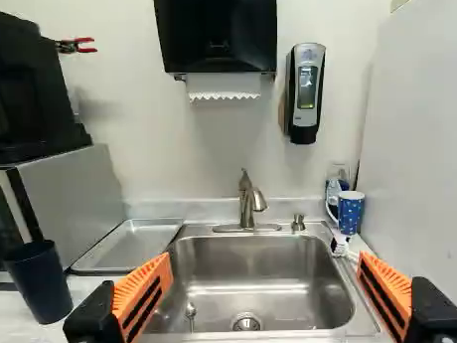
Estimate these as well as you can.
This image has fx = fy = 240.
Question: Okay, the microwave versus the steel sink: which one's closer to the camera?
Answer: The microwave.

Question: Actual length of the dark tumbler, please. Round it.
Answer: About 0.18 metres.

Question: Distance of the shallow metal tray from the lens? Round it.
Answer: About 0.78 metres.

